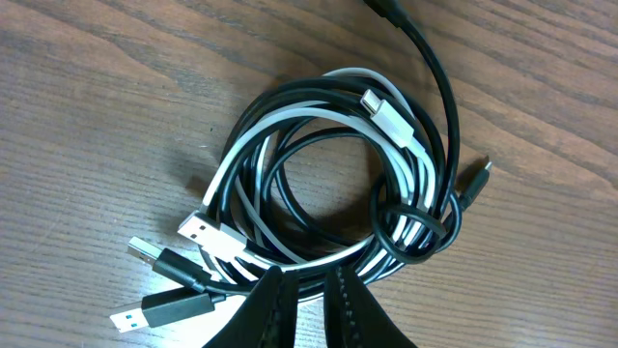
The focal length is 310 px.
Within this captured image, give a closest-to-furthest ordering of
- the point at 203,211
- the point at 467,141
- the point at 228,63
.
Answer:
the point at 203,211 → the point at 228,63 → the point at 467,141

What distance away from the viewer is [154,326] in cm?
13.5

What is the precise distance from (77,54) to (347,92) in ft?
0.419

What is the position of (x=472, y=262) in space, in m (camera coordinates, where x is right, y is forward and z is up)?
(0.098, 0.189, -0.053)

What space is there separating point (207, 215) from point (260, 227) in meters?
0.034

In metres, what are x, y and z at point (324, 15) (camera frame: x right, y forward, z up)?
(0.007, 0.155, 0.078)

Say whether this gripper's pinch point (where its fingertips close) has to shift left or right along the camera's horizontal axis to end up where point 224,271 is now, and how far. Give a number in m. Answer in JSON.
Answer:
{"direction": "left", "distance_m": 0.038}

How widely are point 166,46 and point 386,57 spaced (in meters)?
0.109

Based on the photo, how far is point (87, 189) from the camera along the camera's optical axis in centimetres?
15.6

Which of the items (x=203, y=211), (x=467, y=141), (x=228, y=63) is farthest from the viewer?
(x=467, y=141)

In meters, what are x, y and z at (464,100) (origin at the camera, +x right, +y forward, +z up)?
(0.084, 0.170, 0.041)

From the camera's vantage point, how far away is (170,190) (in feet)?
0.529

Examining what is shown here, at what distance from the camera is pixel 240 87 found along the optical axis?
0.156 meters

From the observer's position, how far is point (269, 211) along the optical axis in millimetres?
165

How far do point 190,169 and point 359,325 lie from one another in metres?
0.126

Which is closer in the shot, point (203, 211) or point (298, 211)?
point (203, 211)

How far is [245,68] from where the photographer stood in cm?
15.5

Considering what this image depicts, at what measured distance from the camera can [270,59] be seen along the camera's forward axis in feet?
0.510

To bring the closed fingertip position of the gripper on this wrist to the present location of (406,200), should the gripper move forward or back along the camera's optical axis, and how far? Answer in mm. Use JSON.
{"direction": "forward", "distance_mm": 34}

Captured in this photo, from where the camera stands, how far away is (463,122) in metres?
0.172

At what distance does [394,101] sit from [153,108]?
115 mm

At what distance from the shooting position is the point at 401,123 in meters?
0.114

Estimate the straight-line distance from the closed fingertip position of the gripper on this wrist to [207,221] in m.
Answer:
0.053

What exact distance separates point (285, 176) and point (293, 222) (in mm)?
27

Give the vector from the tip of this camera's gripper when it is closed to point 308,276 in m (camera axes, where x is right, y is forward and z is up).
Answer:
(0.000, 0.052, -0.014)

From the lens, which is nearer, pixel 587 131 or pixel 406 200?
pixel 406 200
